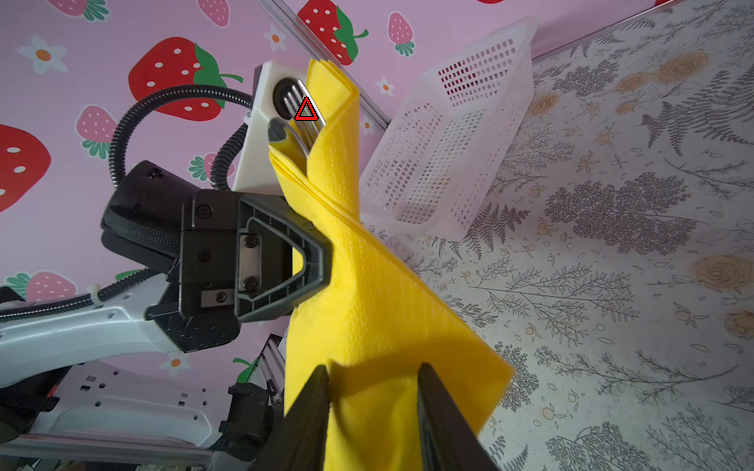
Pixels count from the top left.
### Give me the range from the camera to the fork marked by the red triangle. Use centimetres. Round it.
13

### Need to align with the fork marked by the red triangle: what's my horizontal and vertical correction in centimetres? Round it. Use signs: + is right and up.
-3, +8

